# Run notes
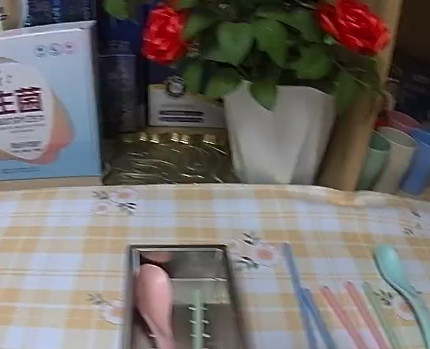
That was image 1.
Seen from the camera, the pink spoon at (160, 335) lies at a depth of 31 cm.
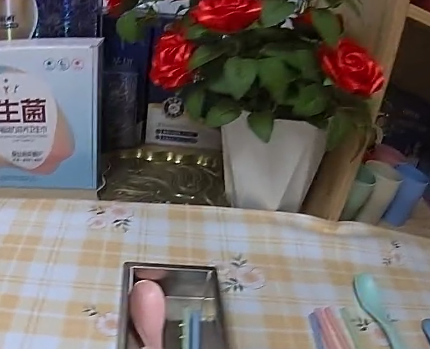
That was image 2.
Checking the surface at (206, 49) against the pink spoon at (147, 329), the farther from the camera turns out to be the surface at (206, 49).
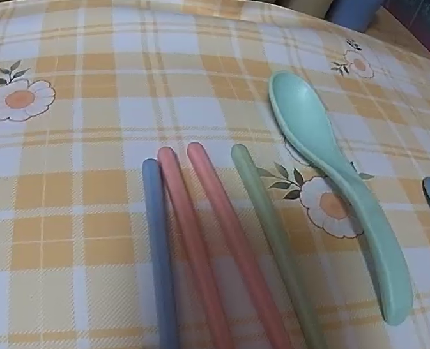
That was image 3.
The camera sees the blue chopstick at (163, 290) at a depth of 14 cm.
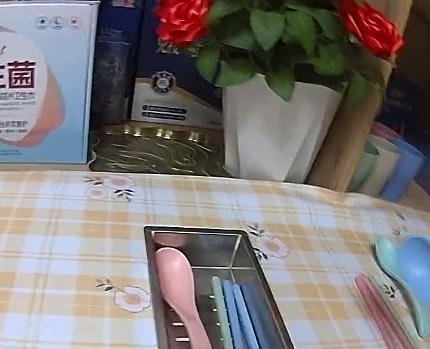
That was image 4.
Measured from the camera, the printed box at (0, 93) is 47 cm away.
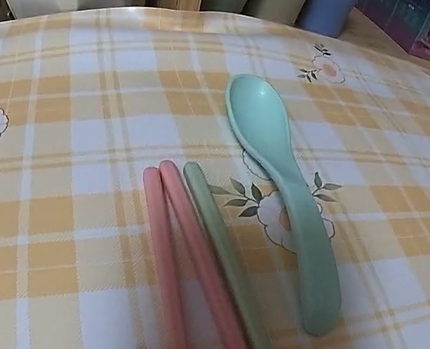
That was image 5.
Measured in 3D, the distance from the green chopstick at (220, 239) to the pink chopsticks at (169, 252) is 2 cm.
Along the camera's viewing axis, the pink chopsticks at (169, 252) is 16 cm out.
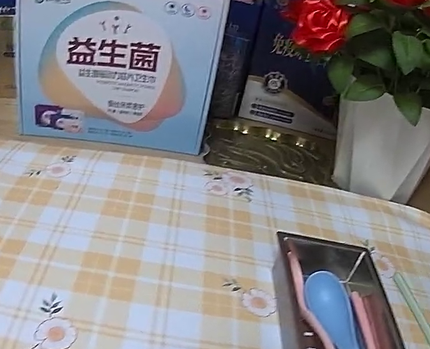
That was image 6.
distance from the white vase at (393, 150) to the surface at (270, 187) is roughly 17 cm
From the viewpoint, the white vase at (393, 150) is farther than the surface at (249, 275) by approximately 13 cm.
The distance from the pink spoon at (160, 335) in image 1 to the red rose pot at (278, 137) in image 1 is 30 cm.
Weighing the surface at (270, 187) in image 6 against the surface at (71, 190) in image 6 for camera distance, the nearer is the surface at (71, 190) in image 6.
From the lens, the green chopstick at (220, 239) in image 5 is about 16 cm away.
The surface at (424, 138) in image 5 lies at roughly 29 cm from the camera.
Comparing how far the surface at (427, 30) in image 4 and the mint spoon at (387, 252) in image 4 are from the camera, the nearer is the mint spoon at (387, 252) in image 4.
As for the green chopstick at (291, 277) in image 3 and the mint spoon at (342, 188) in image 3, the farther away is the mint spoon.
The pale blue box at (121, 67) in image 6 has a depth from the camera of 51 cm.
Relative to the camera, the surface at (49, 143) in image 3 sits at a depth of 18 cm.
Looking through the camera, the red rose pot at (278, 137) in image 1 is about 51 cm away.
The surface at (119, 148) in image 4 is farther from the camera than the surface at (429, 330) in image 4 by 25 cm.
